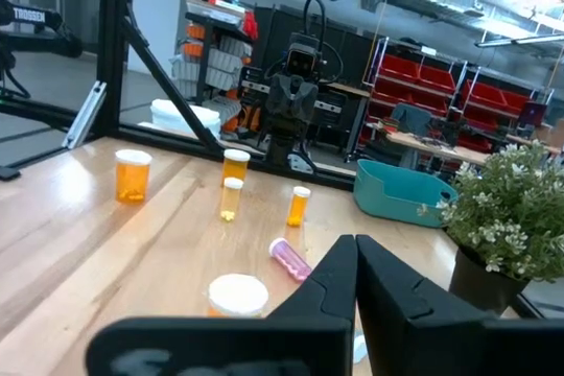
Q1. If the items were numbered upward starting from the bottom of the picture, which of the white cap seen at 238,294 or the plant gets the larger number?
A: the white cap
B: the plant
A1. B

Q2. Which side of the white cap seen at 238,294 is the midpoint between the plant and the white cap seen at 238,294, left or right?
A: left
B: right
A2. B

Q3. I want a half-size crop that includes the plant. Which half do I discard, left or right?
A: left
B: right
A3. A

